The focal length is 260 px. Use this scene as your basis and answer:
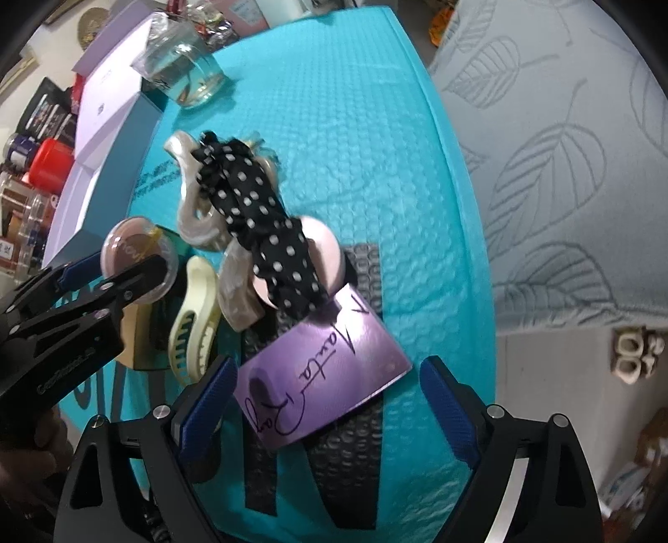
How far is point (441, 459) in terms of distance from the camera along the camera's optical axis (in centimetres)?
10.2

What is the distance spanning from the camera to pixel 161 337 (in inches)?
5.76

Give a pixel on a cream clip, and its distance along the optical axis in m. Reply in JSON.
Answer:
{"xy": [193, 321], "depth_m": 0.124}

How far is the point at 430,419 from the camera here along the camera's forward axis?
0.359 feet

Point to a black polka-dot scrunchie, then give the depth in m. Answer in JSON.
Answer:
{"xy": [259, 221], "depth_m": 0.102}

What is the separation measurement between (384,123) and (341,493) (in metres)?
0.235

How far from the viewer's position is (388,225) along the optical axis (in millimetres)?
138

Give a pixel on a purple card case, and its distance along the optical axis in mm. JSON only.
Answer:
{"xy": [321, 376], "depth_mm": 115}

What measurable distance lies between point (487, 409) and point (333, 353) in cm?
7.2

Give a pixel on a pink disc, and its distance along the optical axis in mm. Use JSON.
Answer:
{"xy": [323, 250], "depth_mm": 123}

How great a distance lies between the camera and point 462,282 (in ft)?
0.394

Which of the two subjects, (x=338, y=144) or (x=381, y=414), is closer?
(x=381, y=414)

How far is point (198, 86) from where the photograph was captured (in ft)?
0.663

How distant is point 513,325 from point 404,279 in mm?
111

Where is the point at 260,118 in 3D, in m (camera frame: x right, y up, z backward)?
(-0.060, 0.147, -0.187)

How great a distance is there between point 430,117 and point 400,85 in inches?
1.81

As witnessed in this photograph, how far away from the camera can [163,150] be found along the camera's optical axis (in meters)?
0.223

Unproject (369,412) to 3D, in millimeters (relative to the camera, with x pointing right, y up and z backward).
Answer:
(21, -65, -118)

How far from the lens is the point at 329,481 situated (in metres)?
0.112

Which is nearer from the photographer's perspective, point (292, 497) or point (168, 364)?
point (292, 497)

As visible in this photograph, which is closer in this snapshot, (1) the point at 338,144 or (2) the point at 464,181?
(2) the point at 464,181
